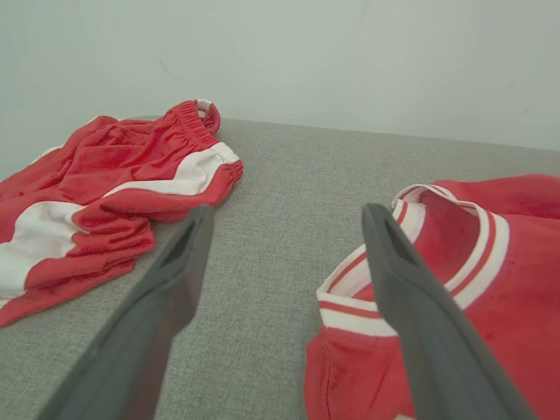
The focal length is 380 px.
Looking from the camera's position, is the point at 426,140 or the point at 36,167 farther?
the point at 426,140

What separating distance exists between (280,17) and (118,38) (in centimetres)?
27.8

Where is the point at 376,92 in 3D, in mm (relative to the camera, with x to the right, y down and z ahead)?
(154, -189, 587)

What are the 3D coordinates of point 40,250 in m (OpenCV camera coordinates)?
(-0.152, 0.026, 0.233)

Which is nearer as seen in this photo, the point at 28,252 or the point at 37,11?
the point at 28,252

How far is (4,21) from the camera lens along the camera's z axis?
2.057ft

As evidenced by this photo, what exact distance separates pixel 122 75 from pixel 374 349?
2.120ft

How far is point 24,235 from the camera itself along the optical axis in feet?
0.770

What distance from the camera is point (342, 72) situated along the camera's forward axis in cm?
58.1

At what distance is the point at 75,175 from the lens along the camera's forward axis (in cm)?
30.8

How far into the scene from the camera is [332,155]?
0.387 metres

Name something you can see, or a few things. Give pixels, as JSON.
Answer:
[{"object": "collar", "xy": [444, 251]}]

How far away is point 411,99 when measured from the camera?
58.4 cm

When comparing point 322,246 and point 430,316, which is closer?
point 430,316

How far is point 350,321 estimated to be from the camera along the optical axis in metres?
0.172

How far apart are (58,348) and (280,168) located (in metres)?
0.230

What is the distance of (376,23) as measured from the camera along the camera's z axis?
1.760 feet

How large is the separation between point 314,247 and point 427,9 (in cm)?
44.2
